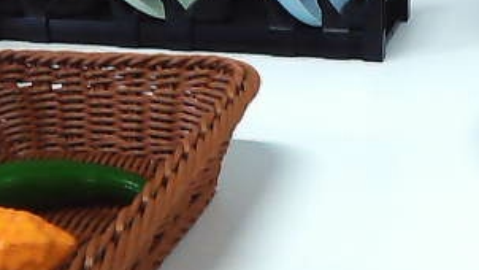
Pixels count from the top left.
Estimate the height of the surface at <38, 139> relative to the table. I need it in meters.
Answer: 0.020 metres
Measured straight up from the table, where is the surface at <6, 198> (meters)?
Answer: 0.033 metres
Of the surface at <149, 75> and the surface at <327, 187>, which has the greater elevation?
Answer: the surface at <149, 75>
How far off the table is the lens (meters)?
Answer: 0.202 metres
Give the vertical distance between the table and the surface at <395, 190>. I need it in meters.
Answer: 0.000 metres
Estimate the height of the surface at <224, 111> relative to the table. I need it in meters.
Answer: 0.064 metres
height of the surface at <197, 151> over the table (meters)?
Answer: 0.062 metres
